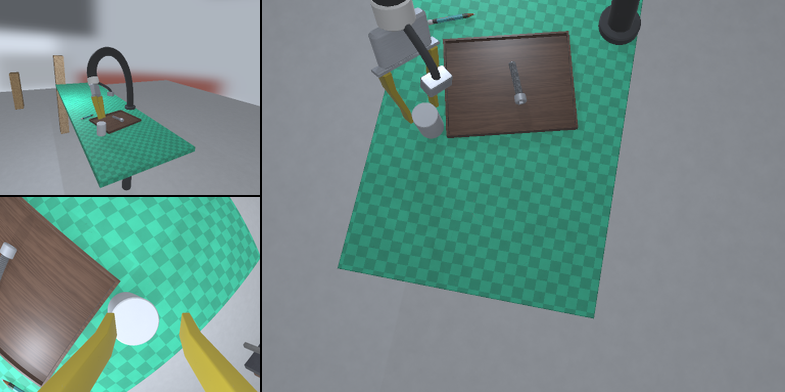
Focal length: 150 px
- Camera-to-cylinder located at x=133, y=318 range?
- Roughly 156 millimetres
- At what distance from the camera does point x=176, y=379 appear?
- Roughly 1206 millimetres
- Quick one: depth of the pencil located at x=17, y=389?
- Roughly 194 millimetres
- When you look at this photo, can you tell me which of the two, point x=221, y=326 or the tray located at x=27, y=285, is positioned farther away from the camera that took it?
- Point x=221, y=326
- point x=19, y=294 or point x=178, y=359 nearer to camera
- Point x=19, y=294
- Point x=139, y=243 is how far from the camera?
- Roughly 217 millimetres
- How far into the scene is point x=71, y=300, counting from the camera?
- Roughly 205 millimetres
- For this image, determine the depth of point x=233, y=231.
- Roughly 247 millimetres
